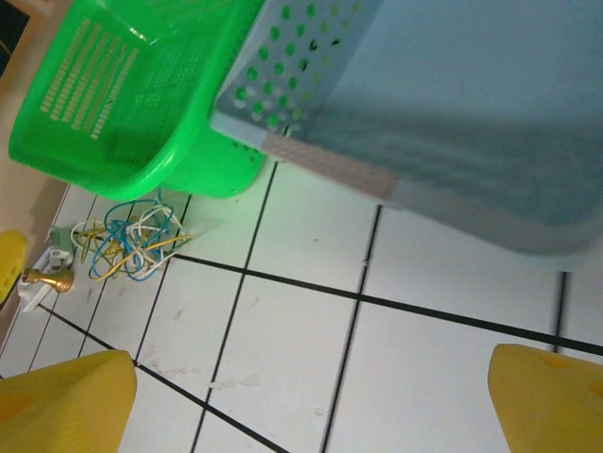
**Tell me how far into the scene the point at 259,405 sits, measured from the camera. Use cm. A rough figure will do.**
24 cm

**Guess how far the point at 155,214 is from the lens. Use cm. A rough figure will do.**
38 cm

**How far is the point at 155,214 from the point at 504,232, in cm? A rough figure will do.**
33 cm

